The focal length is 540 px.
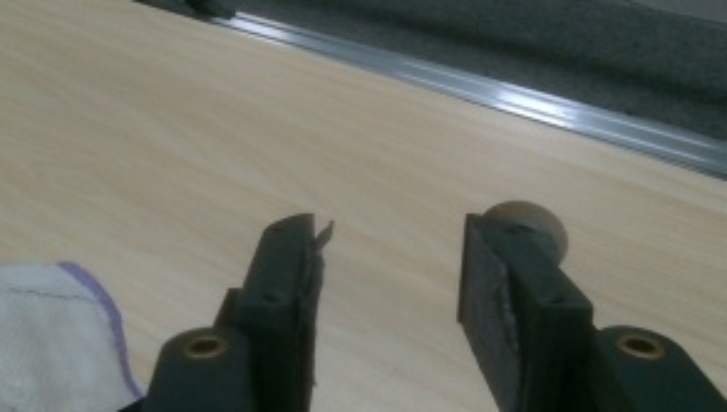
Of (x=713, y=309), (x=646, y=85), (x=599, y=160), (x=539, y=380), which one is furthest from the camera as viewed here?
(x=646, y=85)

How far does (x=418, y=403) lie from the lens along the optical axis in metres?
0.26

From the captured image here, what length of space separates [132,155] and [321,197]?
0.14 meters

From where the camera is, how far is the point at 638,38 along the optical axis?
50.08 inches

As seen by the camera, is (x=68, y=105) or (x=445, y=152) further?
(x=68, y=105)

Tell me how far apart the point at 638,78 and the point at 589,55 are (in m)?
0.12

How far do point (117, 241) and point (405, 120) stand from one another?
19.7cm

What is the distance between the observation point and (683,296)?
0.28m

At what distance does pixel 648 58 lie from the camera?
1.24m

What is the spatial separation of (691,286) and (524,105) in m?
0.96

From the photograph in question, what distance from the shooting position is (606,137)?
1126 mm

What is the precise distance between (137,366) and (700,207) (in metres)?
0.32

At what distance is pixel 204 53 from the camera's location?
0.41m

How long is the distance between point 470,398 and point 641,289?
0.11 m

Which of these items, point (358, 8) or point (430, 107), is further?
point (358, 8)

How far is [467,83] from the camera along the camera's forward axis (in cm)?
123.3

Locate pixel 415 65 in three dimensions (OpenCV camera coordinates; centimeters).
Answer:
(12.0, -32.8, 127.9)

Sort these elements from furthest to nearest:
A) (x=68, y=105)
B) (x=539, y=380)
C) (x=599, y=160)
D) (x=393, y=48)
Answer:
(x=393, y=48) > (x=68, y=105) > (x=599, y=160) > (x=539, y=380)

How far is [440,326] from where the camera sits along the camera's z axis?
27.9cm

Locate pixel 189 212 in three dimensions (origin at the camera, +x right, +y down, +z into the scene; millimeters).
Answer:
(-108, 4, 329)

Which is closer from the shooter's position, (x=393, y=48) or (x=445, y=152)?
(x=445, y=152)

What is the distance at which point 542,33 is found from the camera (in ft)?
4.28

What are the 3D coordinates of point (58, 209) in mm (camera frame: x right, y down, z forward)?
(-197, 2, 337)
